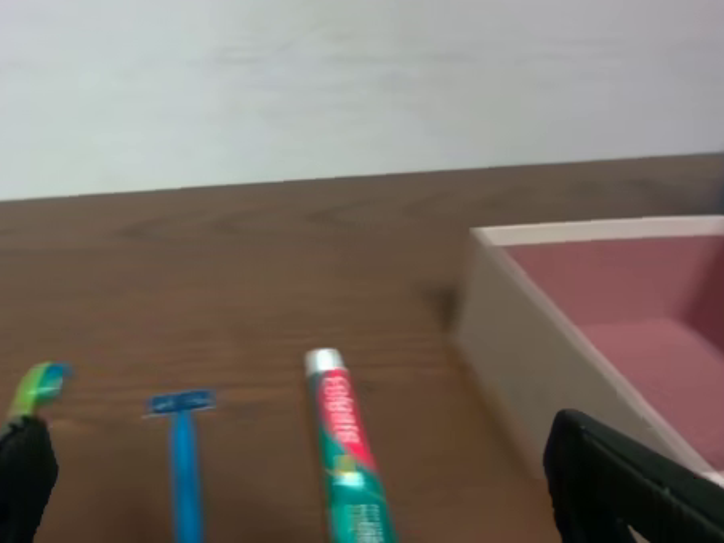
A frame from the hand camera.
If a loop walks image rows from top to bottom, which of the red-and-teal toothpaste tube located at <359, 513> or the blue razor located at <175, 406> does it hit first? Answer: the blue razor
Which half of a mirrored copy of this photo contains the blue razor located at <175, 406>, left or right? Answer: right
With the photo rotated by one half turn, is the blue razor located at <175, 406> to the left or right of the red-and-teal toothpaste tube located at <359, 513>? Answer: right
